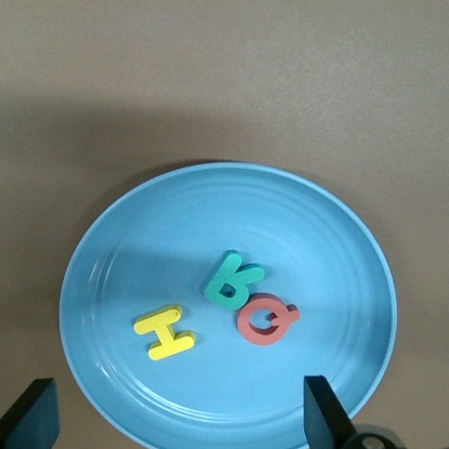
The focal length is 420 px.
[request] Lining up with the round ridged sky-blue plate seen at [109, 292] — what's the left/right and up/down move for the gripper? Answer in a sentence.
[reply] The planar move that aligns the end effector with the round ridged sky-blue plate seen at [109, 292] is 5.0 centimetres left and 1.0 centimetres up.
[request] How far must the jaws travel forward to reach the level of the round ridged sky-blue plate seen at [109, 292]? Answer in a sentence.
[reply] The round ridged sky-blue plate seen at [109, 292] lies ahead of the gripper tips, along the gripper axis, by 9.7 centimetres.
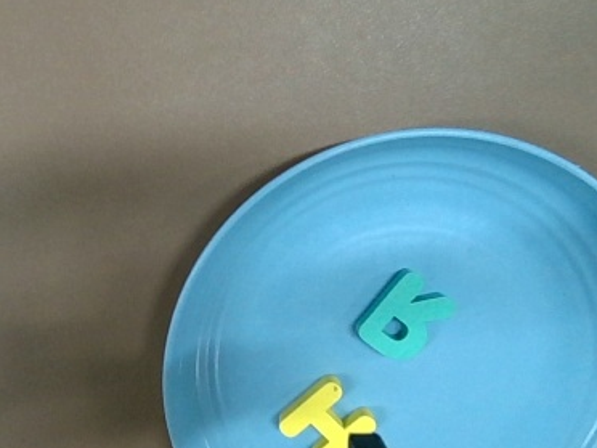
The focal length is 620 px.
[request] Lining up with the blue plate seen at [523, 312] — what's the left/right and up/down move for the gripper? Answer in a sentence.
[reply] The planar move that aligns the end effector with the blue plate seen at [523, 312] is 13.9 centimetres right and 1.2 centimetres up.
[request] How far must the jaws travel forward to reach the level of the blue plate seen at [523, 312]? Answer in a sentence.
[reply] The blue plate seen at [523, 312] lies ahead of the gripper tips, along the gripper axis, by 8.5 centimetres.
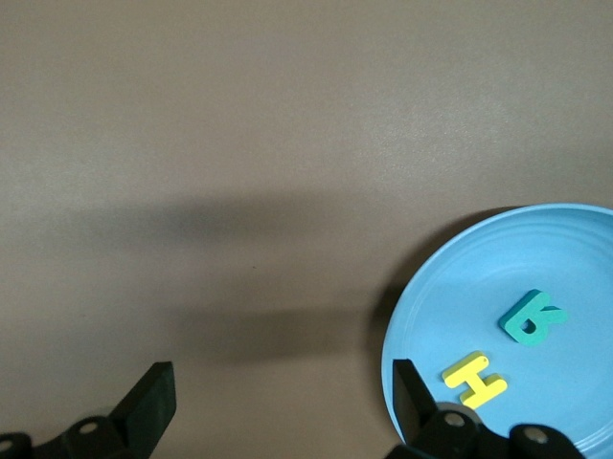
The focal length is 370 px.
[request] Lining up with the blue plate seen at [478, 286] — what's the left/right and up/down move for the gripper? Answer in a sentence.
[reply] The planar move that aligns the end effector with the blue plate seen at [478, 286] is 12.0 centimetres right and 1.6 centimetres up.
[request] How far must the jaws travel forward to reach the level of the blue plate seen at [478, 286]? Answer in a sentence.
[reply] The blue plate seen at [478, 286] lies ahead of the gripper tips, along the gripper axis, by 7.3 centimetres.
